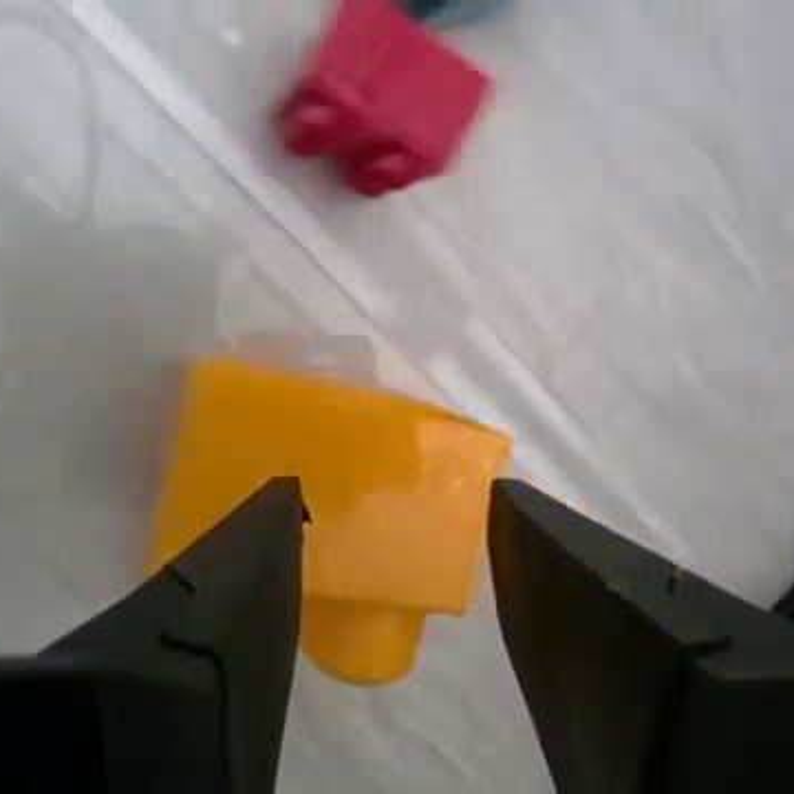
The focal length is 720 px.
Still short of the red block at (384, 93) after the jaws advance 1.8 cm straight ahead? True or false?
True.
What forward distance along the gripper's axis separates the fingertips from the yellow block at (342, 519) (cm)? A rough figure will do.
2 cm.
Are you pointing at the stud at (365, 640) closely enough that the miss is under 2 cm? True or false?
False.
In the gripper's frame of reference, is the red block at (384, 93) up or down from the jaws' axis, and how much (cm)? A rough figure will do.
Up by 6 cm.
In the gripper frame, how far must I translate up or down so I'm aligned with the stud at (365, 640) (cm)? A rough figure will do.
Down by 4 cm.
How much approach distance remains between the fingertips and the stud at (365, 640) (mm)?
17 mm.
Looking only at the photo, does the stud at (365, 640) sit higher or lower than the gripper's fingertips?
Lower.
